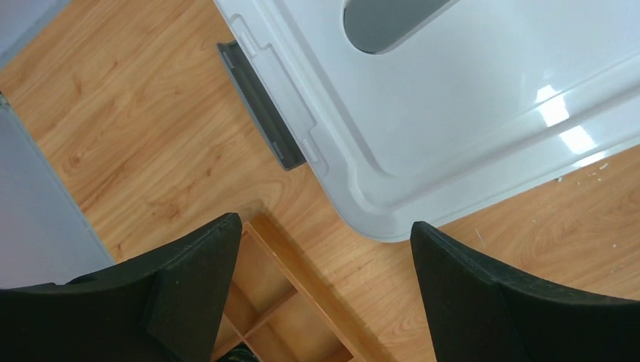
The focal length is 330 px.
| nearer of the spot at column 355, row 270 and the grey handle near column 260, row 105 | the grey handle near column 260, row 105 |
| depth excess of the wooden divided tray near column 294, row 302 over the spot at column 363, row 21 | 7 in |
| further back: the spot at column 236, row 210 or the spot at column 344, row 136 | the spot at column 236, row 210 |
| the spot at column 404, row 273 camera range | 14 in |
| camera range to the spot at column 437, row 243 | 4 in |
